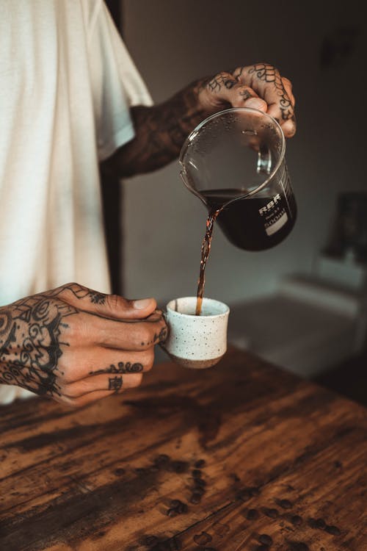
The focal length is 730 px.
With the gripper opened to 14 cm, will the speckled ceramic cup at (196, 332) fit between the fingers? Yes or no? Answer: yes
